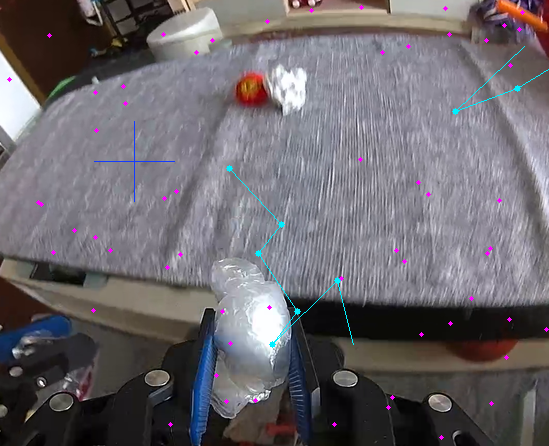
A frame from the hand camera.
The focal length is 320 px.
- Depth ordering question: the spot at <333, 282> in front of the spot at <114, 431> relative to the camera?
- No.
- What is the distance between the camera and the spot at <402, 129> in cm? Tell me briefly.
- Roughly 27.6 centimetres.
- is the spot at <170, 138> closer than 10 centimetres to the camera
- No.
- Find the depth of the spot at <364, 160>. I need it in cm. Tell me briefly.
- Approximately 26.1 centimetres.
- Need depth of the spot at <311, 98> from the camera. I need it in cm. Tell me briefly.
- The camera is 32.9 centimetres from the spot at <311, 98>.
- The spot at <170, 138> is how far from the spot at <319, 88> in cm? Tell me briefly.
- The distance is about 17.8 centimetres.
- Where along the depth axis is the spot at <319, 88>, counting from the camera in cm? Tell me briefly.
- Roughly 33.8 centimetres.
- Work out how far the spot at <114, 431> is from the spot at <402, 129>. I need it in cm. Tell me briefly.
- The distance is about 30.4 centimetres.
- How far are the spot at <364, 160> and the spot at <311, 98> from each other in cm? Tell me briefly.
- Estimated: 11.3 centimetres.
